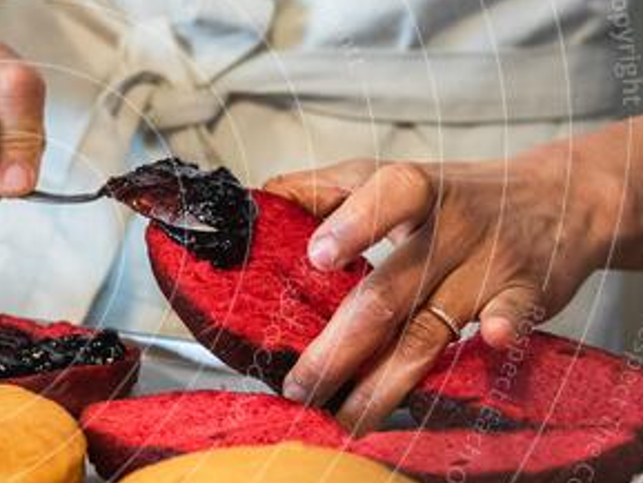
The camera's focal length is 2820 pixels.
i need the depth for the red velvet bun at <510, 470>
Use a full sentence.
The estimated depth of the red velvet bun at <510, 470> from the camera is 83.3 centimetres.
